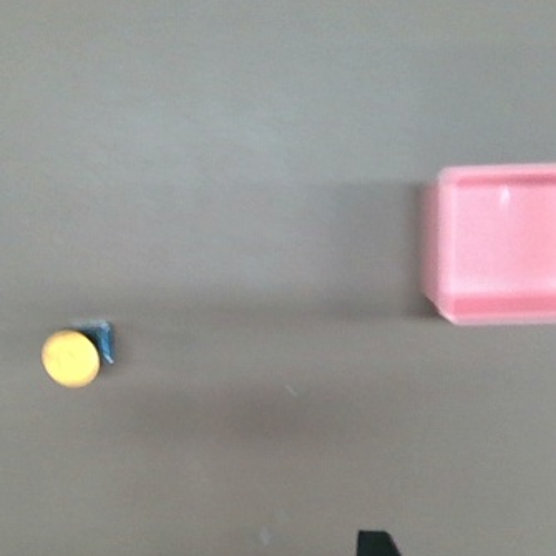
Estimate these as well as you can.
Before I do anything, I need to know how wide the yellow button seen at x=70, y=359 is. No need to be exact.
=> About 4 cm across.
Looking at this photo, what's the depth of the pink bin seen at x=531, y=243? No need to be exact.
=> Its depth is about 52 cm.
What's the depth of the yellow button seen at x=70, y=359 in this frame? No need to be exact.
=> Roughly 47 cm from the viewpoint.
